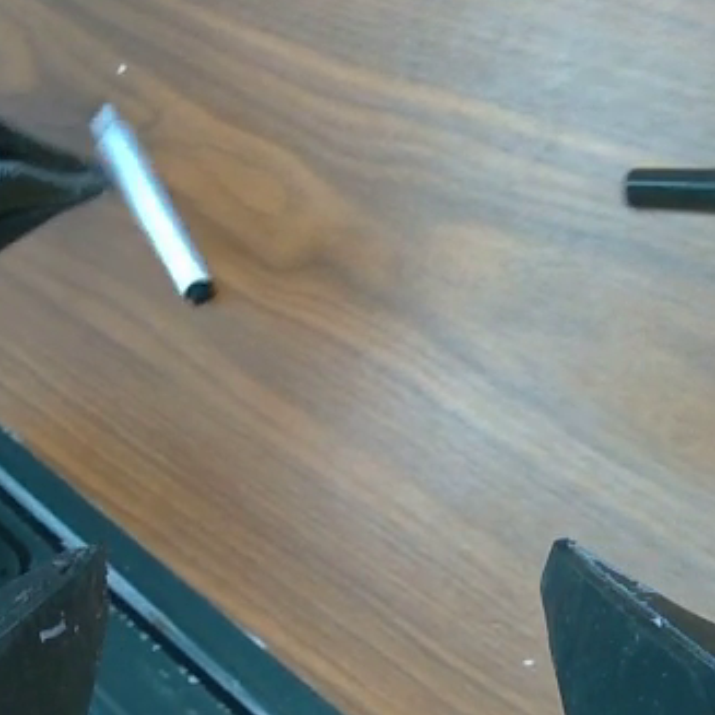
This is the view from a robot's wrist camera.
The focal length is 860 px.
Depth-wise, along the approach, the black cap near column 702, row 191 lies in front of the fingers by 0.14 m.
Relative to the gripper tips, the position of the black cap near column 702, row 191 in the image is higher.
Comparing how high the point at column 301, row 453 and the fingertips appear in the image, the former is higher.
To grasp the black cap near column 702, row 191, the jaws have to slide right.
